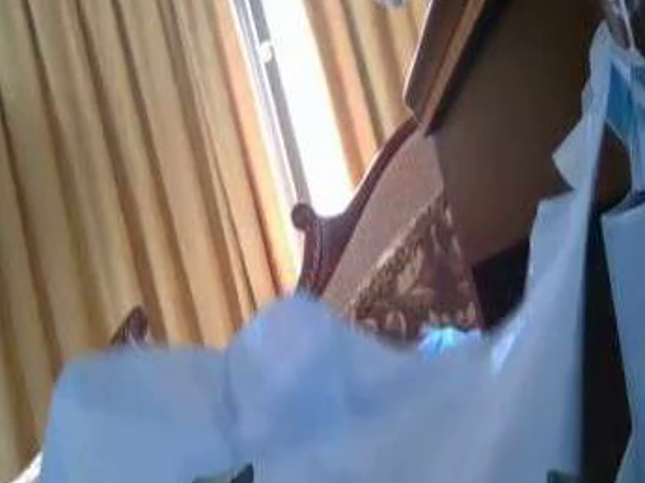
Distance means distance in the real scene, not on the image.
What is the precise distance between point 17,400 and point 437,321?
1836 mm

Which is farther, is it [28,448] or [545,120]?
[28,448]

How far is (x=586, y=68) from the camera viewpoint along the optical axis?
32.4 centimetres

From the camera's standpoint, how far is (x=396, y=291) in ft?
5.24

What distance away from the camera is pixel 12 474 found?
2.47 meters

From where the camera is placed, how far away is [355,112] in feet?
8.41

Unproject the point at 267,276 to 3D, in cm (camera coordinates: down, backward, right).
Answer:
(11.1, -248.1, -22.0)

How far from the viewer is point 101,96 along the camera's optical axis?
2528mm

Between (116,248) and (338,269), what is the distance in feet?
3.48

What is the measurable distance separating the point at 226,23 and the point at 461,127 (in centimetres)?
213.5

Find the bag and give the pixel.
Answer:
(375,422)

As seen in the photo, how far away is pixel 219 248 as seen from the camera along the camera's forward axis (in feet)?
8.22

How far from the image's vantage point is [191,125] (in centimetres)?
252.0

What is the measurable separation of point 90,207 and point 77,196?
0.06m

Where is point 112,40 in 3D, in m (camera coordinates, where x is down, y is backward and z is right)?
(-0.608, -2.543, -0.844)

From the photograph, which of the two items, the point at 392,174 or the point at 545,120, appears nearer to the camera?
the point at 545,120

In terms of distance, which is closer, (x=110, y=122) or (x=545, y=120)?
(x=545, y=120)

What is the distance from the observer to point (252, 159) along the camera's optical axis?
8.239ft
